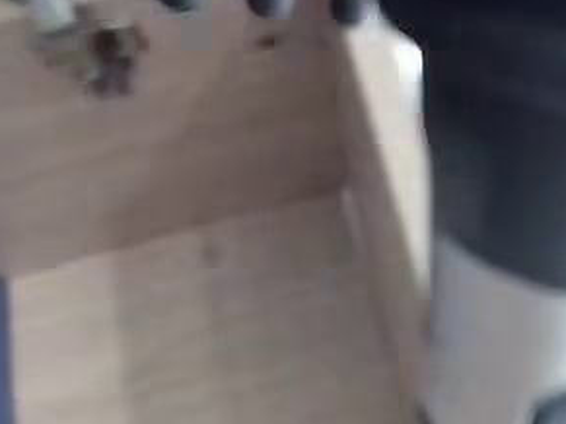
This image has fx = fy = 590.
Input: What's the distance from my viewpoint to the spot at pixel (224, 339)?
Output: Approx. 0.51 m.
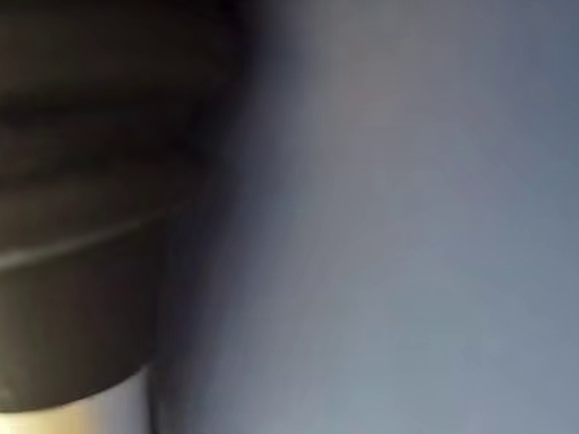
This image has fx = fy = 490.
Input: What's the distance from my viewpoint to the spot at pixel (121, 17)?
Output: Approx. 0.08 m.
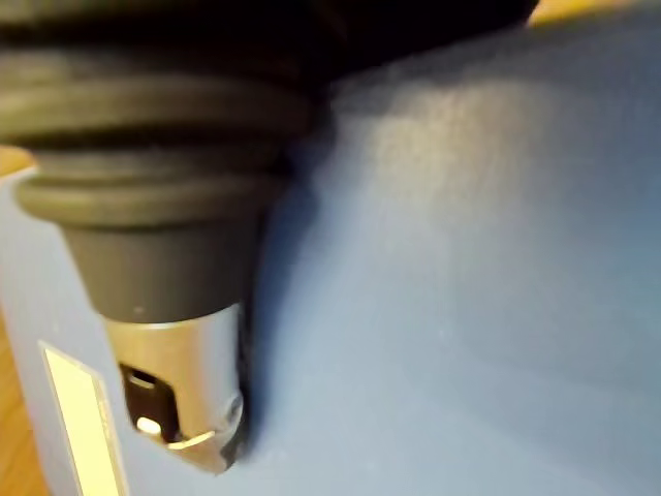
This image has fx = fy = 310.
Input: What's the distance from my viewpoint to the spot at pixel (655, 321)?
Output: Approx. 0.08 m.
